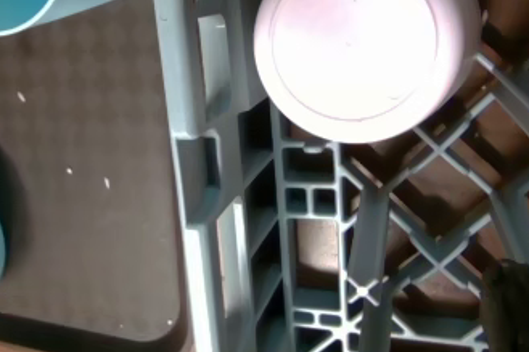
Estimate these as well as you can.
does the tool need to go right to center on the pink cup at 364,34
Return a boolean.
True

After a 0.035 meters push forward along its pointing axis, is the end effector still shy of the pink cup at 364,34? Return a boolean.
True

